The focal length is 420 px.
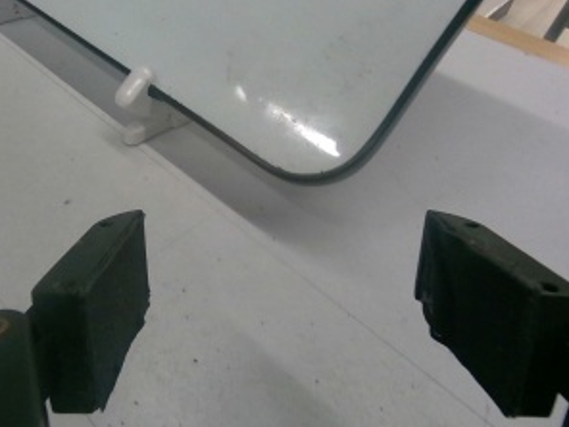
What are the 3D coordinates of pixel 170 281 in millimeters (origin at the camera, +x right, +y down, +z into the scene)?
(-47, 28, 166)

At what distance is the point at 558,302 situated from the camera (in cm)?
6.9

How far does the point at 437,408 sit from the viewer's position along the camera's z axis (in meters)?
0.151

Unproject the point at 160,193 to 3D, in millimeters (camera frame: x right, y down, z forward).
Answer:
(-60, -10, 196)

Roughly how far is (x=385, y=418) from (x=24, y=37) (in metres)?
0.312

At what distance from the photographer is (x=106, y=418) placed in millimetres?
130

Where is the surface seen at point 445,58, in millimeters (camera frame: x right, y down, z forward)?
(121, -118, 330)

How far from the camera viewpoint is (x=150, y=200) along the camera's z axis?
193 millimetres

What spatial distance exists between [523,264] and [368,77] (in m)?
0.110

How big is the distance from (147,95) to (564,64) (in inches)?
14.15

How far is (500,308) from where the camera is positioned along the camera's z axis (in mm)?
77

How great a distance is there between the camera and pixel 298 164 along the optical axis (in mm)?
171

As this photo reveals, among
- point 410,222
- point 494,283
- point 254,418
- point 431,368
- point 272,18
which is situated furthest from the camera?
point 410,222

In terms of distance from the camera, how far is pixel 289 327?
0.530 feet

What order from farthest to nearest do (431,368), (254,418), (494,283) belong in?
(431,368)
(254,418)
(494,283)

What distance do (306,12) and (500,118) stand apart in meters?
0.168

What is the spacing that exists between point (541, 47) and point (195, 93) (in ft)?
1.166

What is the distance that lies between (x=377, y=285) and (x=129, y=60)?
16.2 cm

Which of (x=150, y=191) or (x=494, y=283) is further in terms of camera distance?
(x=150, y=191)

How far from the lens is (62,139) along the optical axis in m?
0.210

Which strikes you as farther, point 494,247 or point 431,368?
point 431,368

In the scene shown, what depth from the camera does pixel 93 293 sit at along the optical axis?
66 millimetres

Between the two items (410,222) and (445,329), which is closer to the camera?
(445,329)
